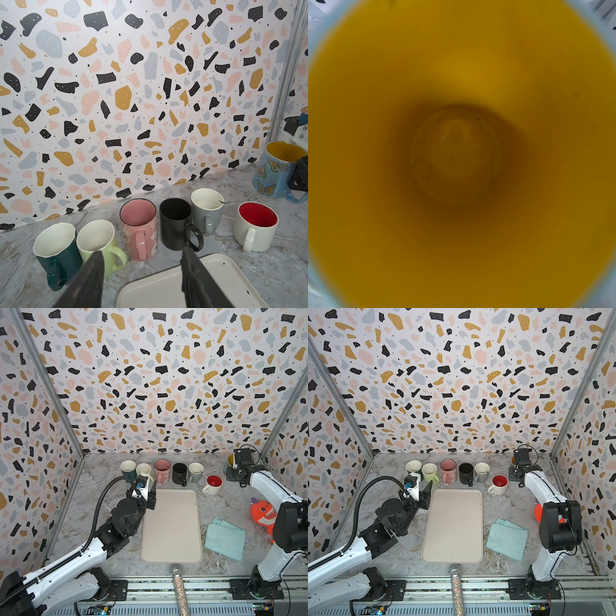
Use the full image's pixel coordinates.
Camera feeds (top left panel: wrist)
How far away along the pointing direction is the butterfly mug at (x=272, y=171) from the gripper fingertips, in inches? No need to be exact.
around 11 inches
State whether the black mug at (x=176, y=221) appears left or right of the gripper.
right
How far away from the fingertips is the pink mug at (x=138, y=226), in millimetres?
around 287 millimetres
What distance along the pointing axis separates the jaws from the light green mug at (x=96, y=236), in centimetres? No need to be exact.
around 24 centimetres
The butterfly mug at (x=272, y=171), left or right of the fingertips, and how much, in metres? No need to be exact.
0.31 metres right
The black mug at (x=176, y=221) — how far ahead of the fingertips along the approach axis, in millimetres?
around 241 millimetres
